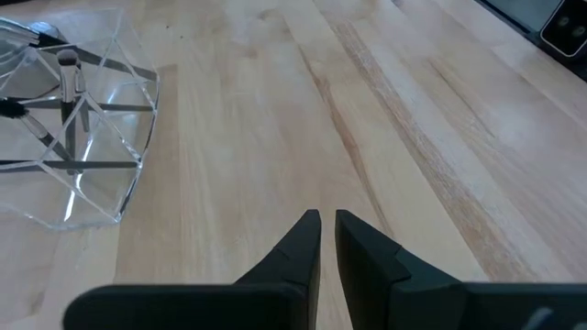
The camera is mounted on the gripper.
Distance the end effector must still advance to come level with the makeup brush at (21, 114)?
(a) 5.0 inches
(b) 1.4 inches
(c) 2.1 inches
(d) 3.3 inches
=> (b)
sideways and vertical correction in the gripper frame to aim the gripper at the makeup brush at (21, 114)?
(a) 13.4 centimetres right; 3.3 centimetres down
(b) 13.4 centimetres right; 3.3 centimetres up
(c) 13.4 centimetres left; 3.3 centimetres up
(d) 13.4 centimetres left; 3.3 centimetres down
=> (c)
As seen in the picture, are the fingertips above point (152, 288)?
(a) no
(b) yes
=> (b)
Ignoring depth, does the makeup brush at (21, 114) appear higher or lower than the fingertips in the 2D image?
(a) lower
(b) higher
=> (b)
